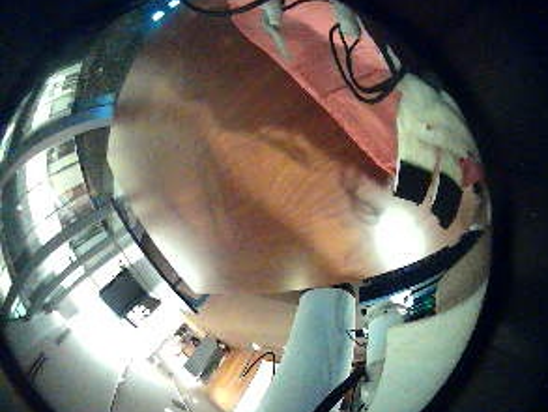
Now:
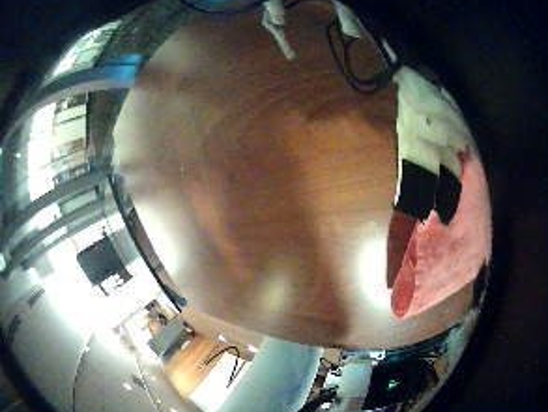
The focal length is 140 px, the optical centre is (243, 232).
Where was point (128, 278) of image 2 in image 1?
[154, 307]
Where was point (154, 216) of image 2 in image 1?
[145, 207]
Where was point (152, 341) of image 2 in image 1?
[188, 364]
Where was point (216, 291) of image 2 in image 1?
[200, 255]
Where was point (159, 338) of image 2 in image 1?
[194, 359]
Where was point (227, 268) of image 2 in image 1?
[196, 220]
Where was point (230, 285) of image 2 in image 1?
[205, 238]
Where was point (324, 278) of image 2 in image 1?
[255, 182]
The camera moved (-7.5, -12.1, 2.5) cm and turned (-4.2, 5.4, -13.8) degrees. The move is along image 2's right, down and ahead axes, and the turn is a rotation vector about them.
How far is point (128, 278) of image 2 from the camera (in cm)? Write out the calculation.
In image 1: (154, 307)
Lens distortion: too large to triangulate
Depth by eye ≈ 424.5 cm
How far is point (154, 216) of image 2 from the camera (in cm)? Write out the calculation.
In image 1: (145, 207)
Lens distortion: too large to triangulate
Depth by eye ≈ 27.3 cm
